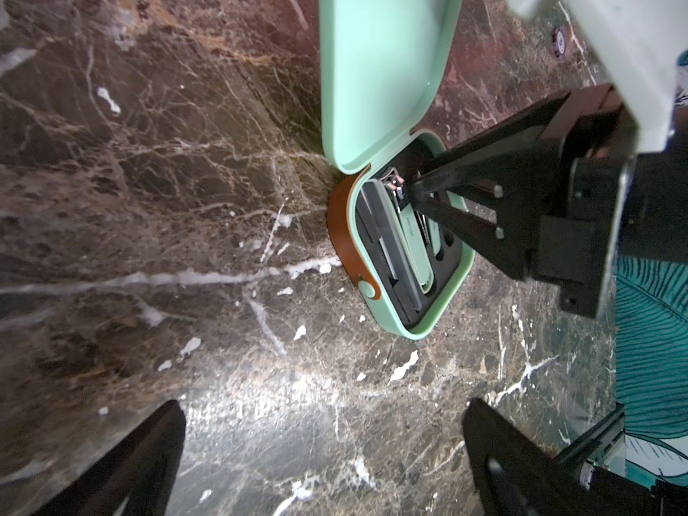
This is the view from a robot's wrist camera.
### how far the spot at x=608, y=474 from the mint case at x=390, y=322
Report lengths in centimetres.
46.4

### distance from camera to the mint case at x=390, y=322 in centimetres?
17.2

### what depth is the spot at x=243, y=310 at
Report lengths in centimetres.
13.5

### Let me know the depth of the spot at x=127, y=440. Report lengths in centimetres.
7.2

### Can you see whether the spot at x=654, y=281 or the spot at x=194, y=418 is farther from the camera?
spot at x=654, y=281

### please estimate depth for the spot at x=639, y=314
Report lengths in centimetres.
61.7

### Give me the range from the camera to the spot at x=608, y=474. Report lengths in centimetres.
41.6

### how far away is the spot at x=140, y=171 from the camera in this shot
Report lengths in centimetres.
10.8

